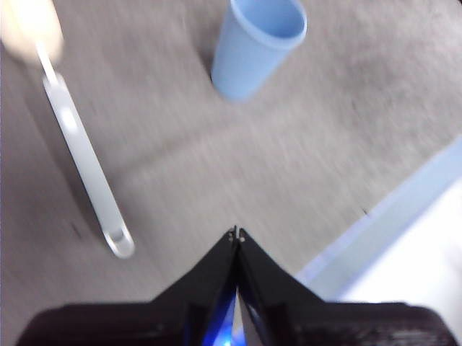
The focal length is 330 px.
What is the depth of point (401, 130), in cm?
49.2
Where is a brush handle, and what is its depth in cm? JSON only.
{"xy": [116, 233], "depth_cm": 28.9}
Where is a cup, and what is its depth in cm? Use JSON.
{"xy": [249, 58], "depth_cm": 33.1}
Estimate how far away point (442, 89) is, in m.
0.579
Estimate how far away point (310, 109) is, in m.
0.444
